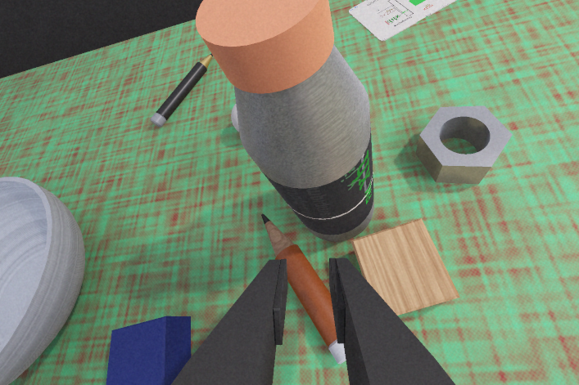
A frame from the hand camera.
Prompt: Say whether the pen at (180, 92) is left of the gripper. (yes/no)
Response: Yes.

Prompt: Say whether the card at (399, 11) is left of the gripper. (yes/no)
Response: No.

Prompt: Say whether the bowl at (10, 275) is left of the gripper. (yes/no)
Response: Yes.

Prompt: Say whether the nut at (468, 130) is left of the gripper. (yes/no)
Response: No.

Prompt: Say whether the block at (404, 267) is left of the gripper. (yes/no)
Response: No.

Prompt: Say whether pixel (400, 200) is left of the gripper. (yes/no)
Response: No.

